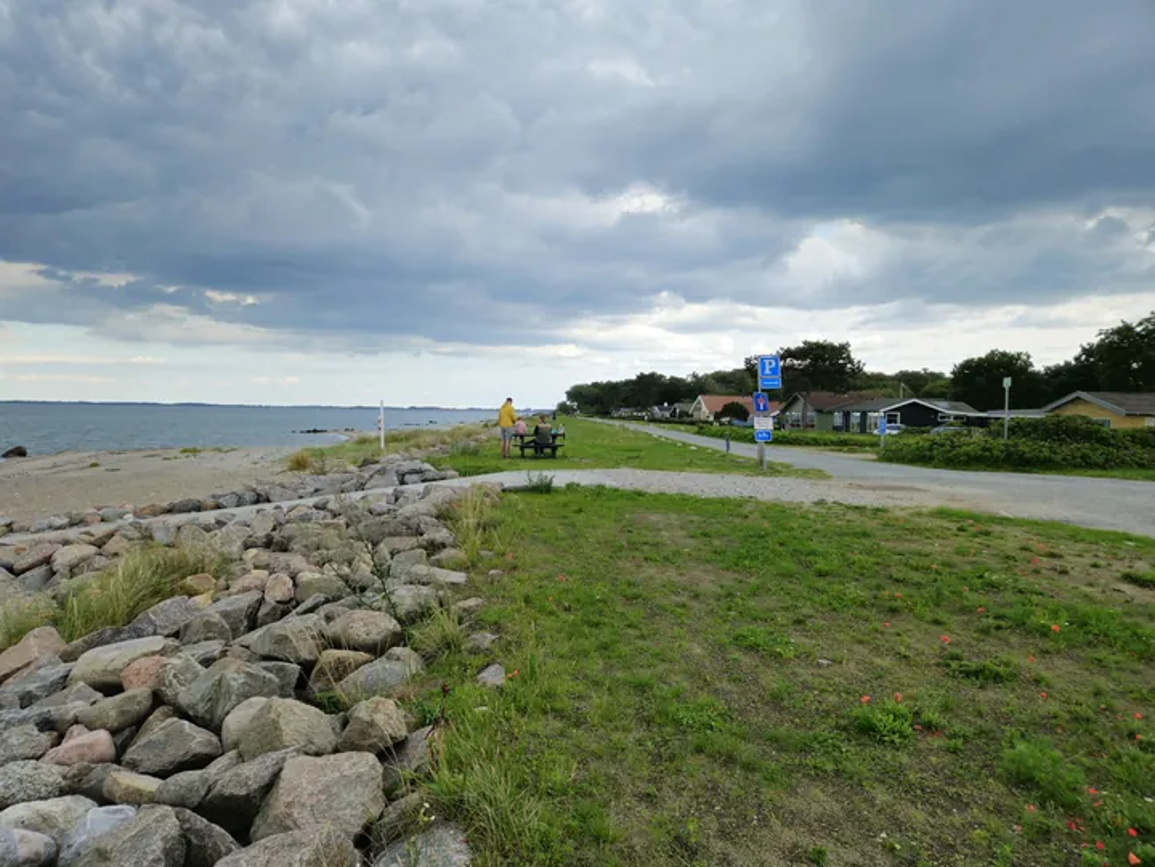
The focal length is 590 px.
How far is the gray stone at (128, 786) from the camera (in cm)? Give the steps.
Edge pixels: (103, 781), (155, 795)
Real span ≈ 29.7 cm
Apparent span = √((155 - 103)² + (795 - 781)²) = 54 px
Distance from the camera = focal length × real span / apparent span = 590 × 29.7 / 54 = 324.5 cm
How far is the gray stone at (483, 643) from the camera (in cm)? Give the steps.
Edge pixels: (464, 645), (498, 639)
Real span ≈ 29.9 cm
Apparent span = √((498 - 464)² + (645 - 639)²) = 35 px
Distance from the camera = focal length × real span / apparent span = 590 × 29.9 / 35 = 504.0 cm
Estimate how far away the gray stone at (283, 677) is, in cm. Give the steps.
Edge pixels: (257, 665), (299, 666)
Real span ≈ 32.3 cm
Apparent span = √((299 - 257)² + (666 - 665)²) = 42 px
Distance from the camera = focal length × real span / apparent span = 590 × 32.3 / 42 = 453.7 cm
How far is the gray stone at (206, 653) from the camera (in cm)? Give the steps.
Edge pixels: (184, 653), (225, 642)
Real span ≈ 38.0 cm
Apparent span = √((225 - 184)² + (653 - 642)²) = 42 px
Distance from the camera = focal length × real span / apparent span = 590 × 38.0 / 42 = 533.8 cm
